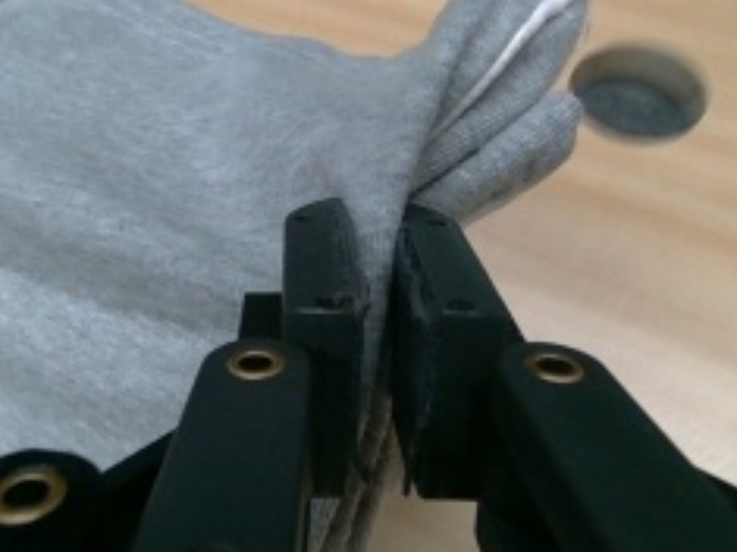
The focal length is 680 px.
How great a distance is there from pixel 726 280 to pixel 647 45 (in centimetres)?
10.4

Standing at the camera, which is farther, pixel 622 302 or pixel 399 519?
pixel 622 302

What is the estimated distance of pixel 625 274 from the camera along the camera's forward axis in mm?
232

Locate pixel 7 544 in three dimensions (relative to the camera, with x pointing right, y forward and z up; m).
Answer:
(-0.029, 0.052, -0.021)

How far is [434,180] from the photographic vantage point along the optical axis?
4.58 inches

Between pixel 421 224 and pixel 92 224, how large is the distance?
0.069 meters

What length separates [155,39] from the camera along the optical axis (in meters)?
0.166

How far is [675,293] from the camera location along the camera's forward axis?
228mm

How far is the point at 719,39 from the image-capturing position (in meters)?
0.275

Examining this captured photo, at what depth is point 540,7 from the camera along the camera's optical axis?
11.5 centimetres

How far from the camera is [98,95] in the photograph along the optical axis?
0.155m

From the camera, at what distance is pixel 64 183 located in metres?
0.137

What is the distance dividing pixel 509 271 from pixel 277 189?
129 mm

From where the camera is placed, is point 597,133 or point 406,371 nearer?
point 406,371

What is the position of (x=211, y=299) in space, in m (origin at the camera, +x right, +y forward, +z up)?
(-0.028, 0.118, -0.004)

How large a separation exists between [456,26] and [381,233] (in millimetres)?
41

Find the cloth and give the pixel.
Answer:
(374, 239)
